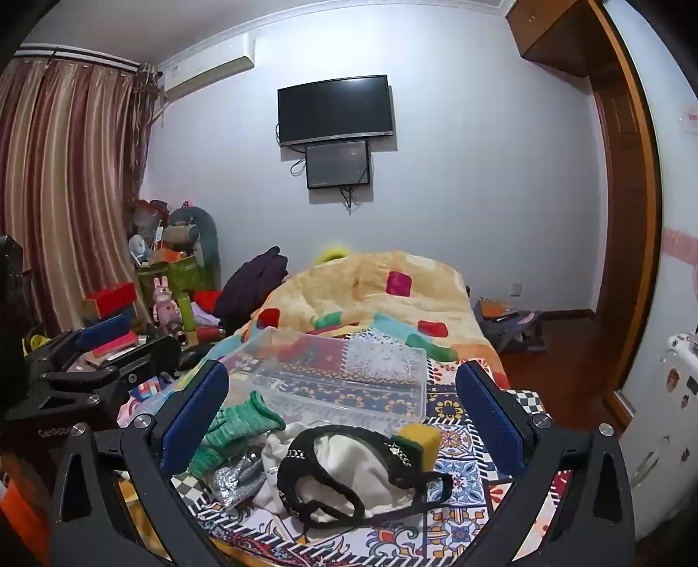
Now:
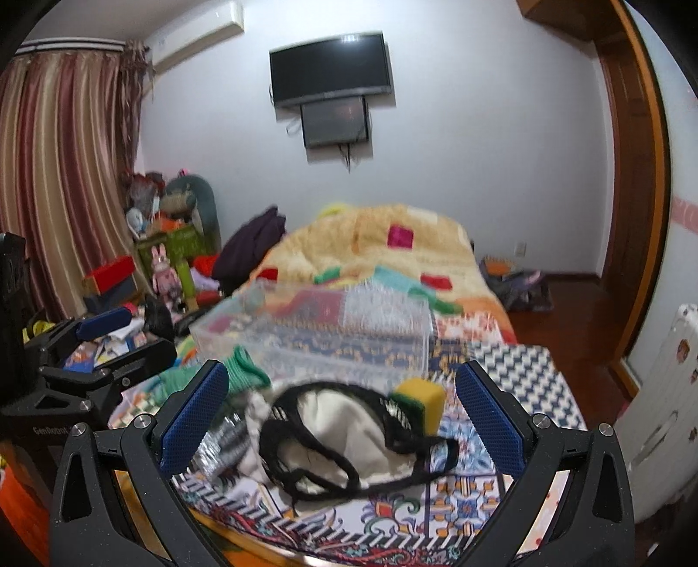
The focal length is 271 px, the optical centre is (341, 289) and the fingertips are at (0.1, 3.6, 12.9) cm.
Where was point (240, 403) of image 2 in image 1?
[256, 443]
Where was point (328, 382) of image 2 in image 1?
[337, 426]
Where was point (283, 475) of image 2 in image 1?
[299, 506]
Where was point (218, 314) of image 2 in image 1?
[223, 354]
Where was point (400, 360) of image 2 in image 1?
[399, 406]
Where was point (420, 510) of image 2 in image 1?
[419, 536]
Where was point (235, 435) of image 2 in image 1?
[252, 471]
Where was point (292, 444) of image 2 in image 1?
[308, 479]
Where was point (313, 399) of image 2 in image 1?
[325, 442]
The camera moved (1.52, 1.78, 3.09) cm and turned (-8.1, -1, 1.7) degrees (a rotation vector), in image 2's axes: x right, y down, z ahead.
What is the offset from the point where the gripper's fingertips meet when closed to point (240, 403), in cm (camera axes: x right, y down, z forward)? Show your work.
In image 1: (256, 443)
Lens distortion: large, but it mostly cancels out here
With the camera's turn undone = (256, 443) rotated by (8.1, 1, -1.7) degrees = (270, 397)
Disparity in x = 270 - 240 = 30 px
Pixels from centre = 270 - 341 = -71 px
Depth = (focal length · move right - pixels from centre · move ahead) / disparity = (271 · 1.52 - (-71) · 3.09) / 30 = (411.92 - (-219.39)) / 30 = 631.31 / 30 = 21.0 cm
Right of the camera ≈ -8.8 cm
Down from the camera ≈ 9.9 cm
From the fingertips = (right, down, depth) - fingertips = (-8.8, 9.9, 21.0) - (0.1, 3.6, 12.9) = (-8.9, 6.3, 8.1) cm
If I closed now, would that point be between the fingertips? no
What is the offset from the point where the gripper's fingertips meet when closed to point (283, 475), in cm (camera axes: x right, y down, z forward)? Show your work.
In image 1: (299, 506)
Lens distortion: too large to triangulate
Depth ≈ 15.1 cm
Right of the camera ≈ -4.0 cm
Down from the camera ≈ 12.8 cm
From the fingertips = (right, down, depth) - fingertips = (-4.0, 12.8, 15.1) - (0.1, 3.6, 12.9) = (-4.1, 9.2, 2.2) cm
If I closed now, would that point be between the fingertips? no
